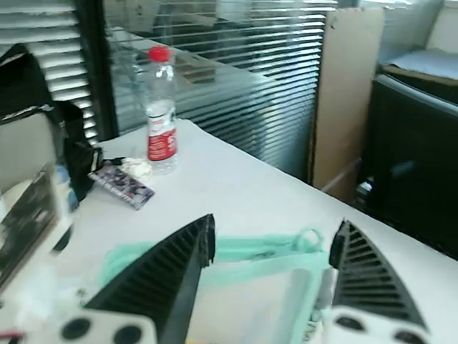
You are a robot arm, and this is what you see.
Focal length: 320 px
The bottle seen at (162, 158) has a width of 50 mm.
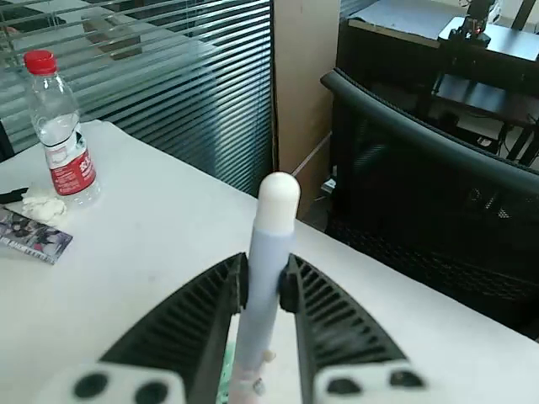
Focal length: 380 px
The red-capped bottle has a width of 52 mm.
